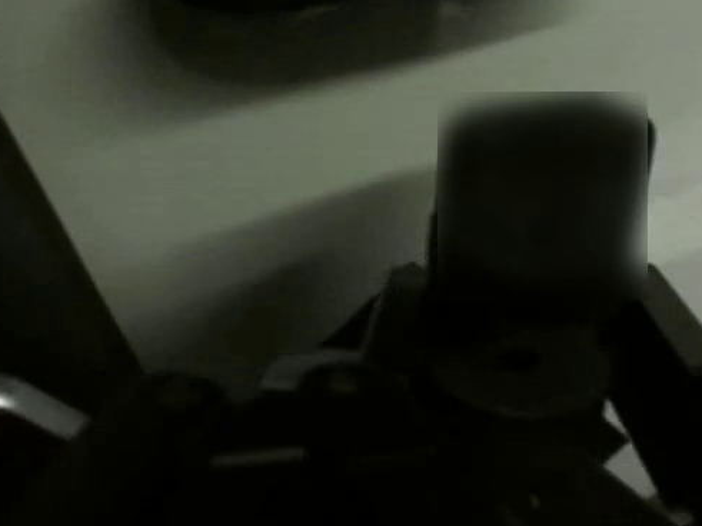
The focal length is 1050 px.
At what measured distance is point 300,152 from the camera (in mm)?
205

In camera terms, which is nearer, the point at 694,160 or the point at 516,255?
the point at 516,255

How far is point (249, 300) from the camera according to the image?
22.1cm

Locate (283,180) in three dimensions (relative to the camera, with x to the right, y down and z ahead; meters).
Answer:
(-0.013, -0.016, 0.208)

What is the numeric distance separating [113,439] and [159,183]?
0.097 m

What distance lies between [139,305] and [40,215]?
3.5 centimetres

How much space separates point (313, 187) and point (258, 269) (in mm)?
22

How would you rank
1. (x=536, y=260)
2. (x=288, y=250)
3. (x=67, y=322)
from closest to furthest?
(x=536, y=260)
(x=67, y=322)
(x=288, y=250)

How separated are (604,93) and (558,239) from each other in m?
0.072

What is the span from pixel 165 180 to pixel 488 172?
0.078m

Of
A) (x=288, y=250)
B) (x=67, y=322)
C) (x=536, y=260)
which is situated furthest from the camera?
(x=288, y=250)

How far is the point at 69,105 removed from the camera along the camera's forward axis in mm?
192

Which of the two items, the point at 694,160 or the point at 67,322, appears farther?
the point at 694,160

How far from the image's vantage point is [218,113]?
19.8 centimetres

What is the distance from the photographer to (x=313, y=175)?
0.683ft

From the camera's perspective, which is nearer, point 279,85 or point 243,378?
point 279,85

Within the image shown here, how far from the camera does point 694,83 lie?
8.34 inches

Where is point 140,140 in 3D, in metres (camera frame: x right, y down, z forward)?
(-0.040, -0.023, 0.198)

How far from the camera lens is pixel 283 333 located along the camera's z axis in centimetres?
22.7

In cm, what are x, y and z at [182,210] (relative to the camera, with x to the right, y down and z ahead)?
(-3.4, -1.0, 20.7)

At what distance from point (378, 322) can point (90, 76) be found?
7.9 centimetres

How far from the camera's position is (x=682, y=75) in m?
0.211

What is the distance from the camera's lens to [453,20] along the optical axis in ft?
0.644
